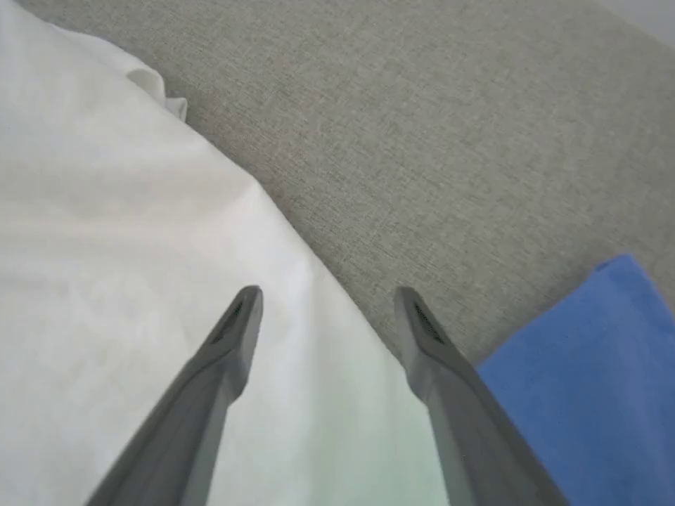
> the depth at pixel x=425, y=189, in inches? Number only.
6.2
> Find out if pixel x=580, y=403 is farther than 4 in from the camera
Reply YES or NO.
YES
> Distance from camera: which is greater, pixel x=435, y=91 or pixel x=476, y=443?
pixel x=435, y=91
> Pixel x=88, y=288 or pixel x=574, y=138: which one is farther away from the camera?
pixel x=574, y=138
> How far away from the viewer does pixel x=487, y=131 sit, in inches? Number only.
6.5
